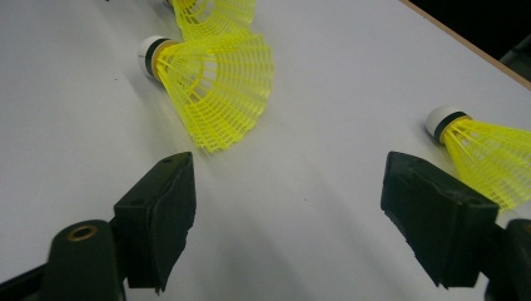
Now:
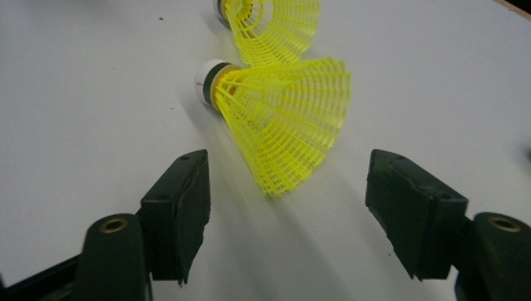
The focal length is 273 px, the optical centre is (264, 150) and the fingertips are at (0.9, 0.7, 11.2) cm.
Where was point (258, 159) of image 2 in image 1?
[196, 123]
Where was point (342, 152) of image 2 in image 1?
[270, 118]
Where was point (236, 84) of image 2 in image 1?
[173, 55]
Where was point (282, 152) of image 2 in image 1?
[218, 119]
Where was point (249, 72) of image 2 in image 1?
[185, 45]
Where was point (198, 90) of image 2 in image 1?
[140, 62]
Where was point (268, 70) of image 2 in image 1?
[201, 43]
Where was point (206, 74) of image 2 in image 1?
[147, 48]
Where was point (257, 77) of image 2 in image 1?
[192, 49]
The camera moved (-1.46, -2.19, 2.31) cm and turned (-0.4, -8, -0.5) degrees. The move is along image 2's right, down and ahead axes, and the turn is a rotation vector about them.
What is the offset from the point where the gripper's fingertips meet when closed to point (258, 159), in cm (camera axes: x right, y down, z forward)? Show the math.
Same point in image 1: (196, 123)
Lens distortion: small
Corrected for the turn = (196, 123) rotated by (0.4, 8, 0.5) degrees = (236, 121)
Parallax in y = 121 − 159 = -38 px
Pixels from centre = 121 − 150 = -29 px
Depth = (focal length × move down − pixels from centre × move ahead) / parallax = (273 × (-2.19) − (-29) × 2.31) / (-38) = (-597.87 − (-66.99)) / (-38) = -530.88 / (-38) = 14.0 cm
Right of the camera = (x − centre x) × depth / focal length = (258 − 264) × 14.0 / 273 = -0.3 cm
Down from the camera = (y − centre y) × depth / focal length = (159 − 150) × 14.0 / 273 = 0.5 cm
Offset = (right, down, depth) − fingertips = (-0.3, 0.5, 14.0) − (0.9, 0.7, 11.2) = (-1.2, -0.2, 2.8) cm
If I closed now, would that point be between the fingertips? no
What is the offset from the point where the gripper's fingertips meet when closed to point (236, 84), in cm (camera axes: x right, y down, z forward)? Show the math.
Same point in image 1: (173, 55)
Lens distortion: small
Corrected for the turn = (173, 55) rotated by (0.4, 8, 0.5) degrees = (214, 56)
Parallax in y = 56 − 84 = -28 px
Pixels from centre = 56 − 150 = -94 px
Depth = (focal length × move down − pixels from centre × move ahead) / parallax = (273 × (-2.19) − (-94) × 2.31) / (-28) = (-597.87 − (-217.14)) / (-28) = -380.73 / (-28) = 13.6 cm
Right of the camera = (x − centre x) × depth / focal length = (236 − 264) × 13.6 / 273 = -1.4 cm
Down from the camera = (y − centre y) × depth / focal length = (84 − 150) × 13.6 / 273 = -3.3 cm
Offset = (right, down, depth) − fingertips = (-1.4, -3.3, 13.6) − (0.9, 0.7, 11.2) = (-2.3, -4.0, 2.4) cm
If I closed now, would that point be between the fingertips? no
